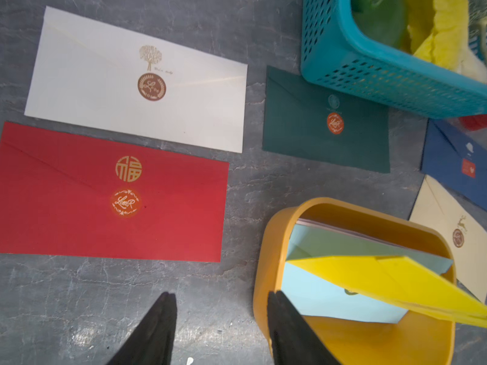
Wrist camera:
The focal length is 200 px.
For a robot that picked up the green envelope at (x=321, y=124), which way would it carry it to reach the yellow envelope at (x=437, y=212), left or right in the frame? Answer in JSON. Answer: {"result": "right"}
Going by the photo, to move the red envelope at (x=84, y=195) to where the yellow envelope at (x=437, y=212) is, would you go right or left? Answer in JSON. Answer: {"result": "right"}
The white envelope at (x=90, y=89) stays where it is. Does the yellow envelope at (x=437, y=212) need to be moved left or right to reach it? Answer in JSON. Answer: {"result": "left"}
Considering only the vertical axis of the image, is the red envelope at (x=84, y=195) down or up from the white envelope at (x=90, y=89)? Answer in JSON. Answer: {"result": "down"}
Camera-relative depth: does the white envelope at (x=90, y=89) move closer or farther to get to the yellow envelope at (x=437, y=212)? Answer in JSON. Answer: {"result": "farther"}
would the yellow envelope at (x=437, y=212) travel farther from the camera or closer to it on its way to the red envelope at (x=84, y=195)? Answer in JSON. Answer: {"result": "closer"}
